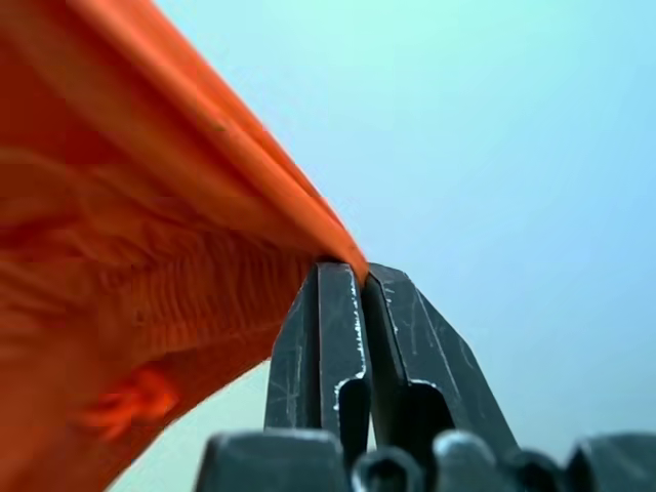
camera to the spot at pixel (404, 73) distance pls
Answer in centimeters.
49.5 cm

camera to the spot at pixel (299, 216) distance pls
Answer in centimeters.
8.4 cm

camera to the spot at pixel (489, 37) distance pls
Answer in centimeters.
48.3 cm

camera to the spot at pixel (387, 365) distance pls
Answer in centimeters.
6.6 cm

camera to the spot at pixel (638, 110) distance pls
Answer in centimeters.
49.0 cm

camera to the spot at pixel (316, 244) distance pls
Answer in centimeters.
8.6 cm

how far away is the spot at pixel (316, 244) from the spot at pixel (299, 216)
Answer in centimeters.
0.7 cm

